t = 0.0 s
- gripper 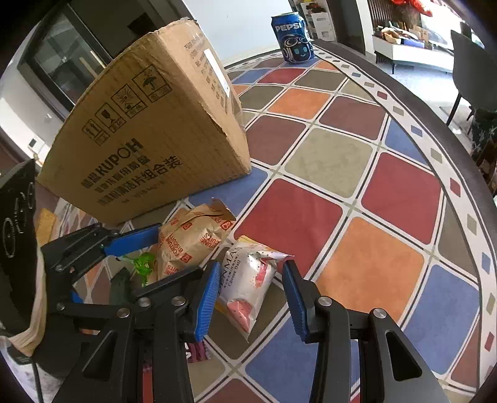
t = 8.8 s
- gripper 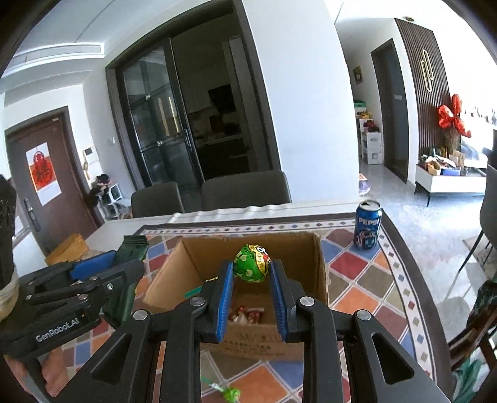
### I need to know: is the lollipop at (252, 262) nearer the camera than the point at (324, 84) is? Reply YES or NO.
YES.

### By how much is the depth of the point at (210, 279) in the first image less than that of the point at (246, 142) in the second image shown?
1496 mm.

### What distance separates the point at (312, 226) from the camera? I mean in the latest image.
About 533 mm.

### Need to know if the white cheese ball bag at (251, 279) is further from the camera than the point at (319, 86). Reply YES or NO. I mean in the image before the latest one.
NO.

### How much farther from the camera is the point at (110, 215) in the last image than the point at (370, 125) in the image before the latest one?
1712 mm.

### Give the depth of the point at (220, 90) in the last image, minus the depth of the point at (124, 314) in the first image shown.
1690 mm.

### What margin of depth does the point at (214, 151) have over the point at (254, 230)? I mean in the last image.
About 1954 mm.

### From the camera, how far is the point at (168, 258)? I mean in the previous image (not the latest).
About 118 mm.

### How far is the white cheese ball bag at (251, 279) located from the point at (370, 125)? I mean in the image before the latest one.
About 186 mm.

